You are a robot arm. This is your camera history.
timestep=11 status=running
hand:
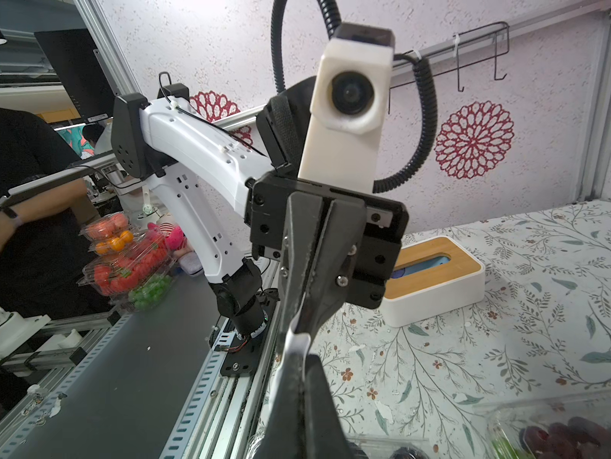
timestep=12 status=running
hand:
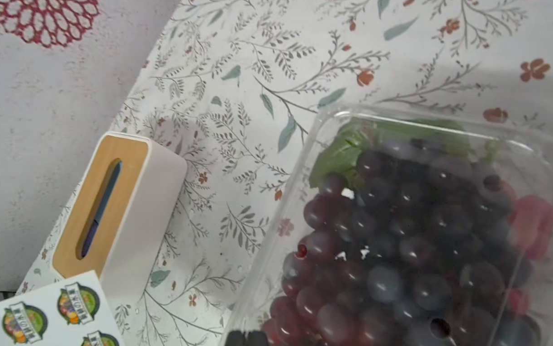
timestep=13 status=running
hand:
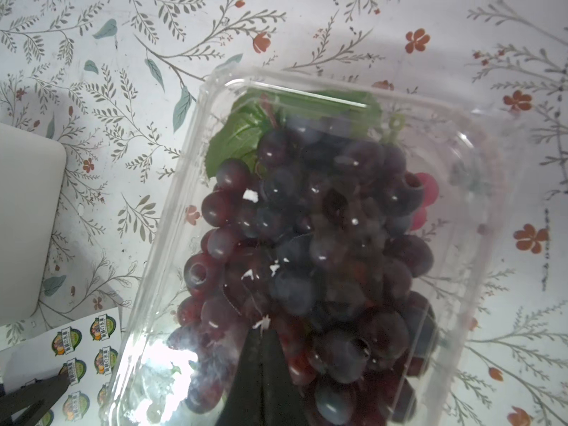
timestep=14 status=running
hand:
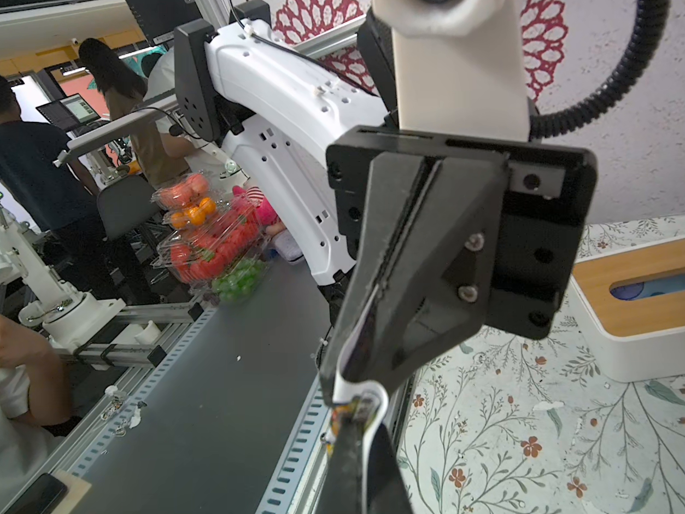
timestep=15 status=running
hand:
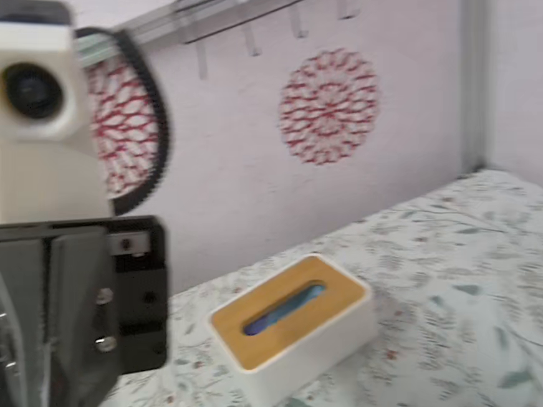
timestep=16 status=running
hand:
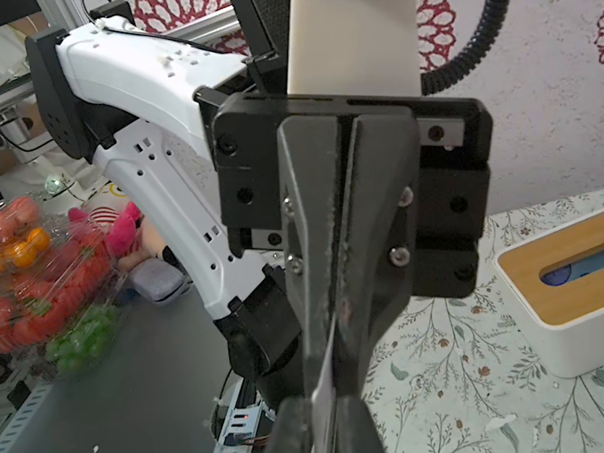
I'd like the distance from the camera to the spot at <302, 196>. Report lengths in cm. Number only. 13.3
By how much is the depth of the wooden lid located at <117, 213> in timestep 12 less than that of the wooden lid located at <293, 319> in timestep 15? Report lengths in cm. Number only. 16.0
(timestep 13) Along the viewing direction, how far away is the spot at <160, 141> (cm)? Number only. 21.1
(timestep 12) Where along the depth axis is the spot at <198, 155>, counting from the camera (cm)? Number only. 37.7
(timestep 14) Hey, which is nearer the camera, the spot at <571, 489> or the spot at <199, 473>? spot at <571, 489>
